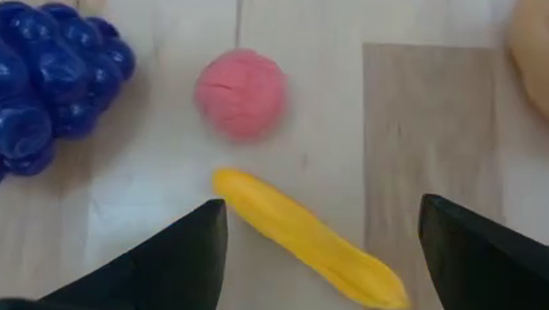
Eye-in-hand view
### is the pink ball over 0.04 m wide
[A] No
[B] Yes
A

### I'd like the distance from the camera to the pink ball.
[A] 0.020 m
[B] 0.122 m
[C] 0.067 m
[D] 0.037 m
B

